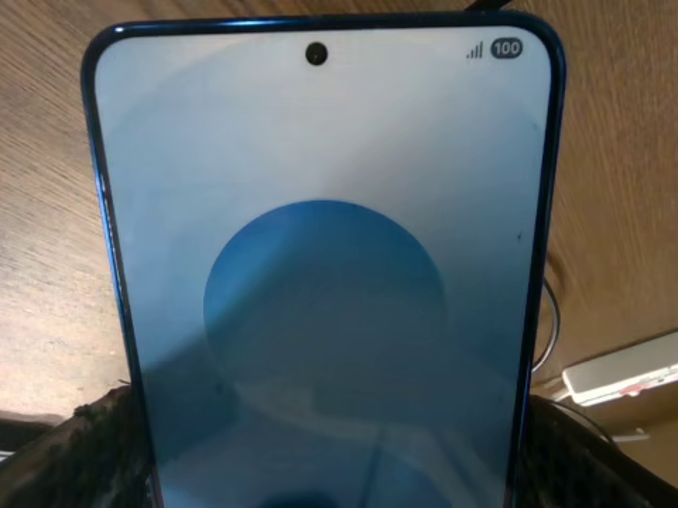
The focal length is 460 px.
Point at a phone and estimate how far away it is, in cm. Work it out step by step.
Location: (325, 147)
Opposite edges: (112, 265), (544, 259)
Span in pixels = √((544 − 112)² + (265 − 259)²) = 432 px
Real span ≈ 7.4 cm
Depth = focal length × real span / span in pixels = 460 × 7.4 / 432 = 7.9 cm
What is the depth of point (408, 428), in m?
0.089
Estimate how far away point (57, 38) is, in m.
0.126
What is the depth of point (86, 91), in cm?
7.3
